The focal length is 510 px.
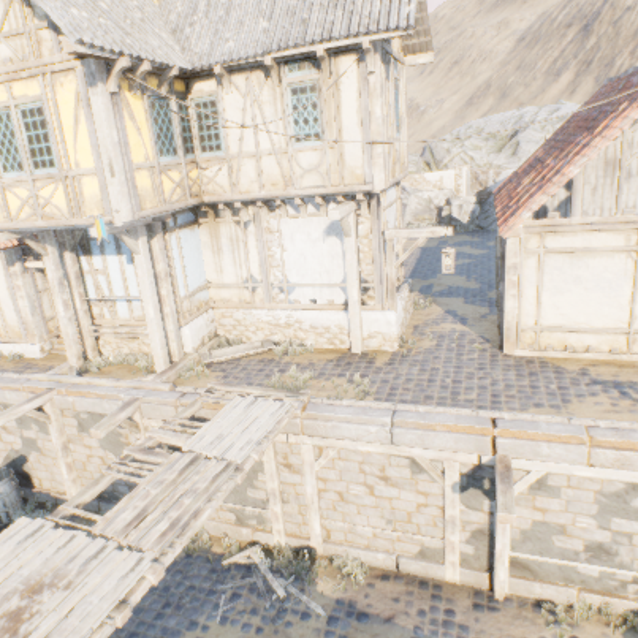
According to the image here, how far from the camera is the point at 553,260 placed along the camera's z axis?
36.6 feet

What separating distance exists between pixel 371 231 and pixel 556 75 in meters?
64.8

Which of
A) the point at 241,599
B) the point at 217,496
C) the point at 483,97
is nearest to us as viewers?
the point at 217,496

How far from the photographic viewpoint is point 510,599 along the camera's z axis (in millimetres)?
9783

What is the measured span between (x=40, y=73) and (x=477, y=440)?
1047 centimetres

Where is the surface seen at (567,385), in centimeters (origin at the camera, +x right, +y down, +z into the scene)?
(493, 131, 1052)

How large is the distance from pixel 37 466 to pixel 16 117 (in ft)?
28.6

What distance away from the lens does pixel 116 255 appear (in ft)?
41.6

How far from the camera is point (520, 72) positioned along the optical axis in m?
71.8

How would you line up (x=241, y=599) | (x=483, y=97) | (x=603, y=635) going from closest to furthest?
(x=603, y=635), (x=241, y=599), (x=483, y=97)

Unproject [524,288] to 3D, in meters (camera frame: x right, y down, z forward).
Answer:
(4.52, -0.69, 11.52)

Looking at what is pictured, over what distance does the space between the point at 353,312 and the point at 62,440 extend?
7820 mm

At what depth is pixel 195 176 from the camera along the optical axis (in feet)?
40.0

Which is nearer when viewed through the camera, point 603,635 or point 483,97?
point 603,635

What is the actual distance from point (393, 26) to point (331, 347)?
24.3 ft

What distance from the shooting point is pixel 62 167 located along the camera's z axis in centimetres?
974

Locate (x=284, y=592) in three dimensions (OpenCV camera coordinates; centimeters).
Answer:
(-71, 528, 992)

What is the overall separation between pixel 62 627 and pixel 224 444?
3678 millimetres

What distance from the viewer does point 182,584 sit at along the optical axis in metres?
10.5

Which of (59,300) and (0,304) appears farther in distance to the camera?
(0,304)

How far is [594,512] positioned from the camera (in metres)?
8.98

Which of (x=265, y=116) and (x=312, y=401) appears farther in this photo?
(x=265, y=116)

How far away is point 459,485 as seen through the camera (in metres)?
9.56
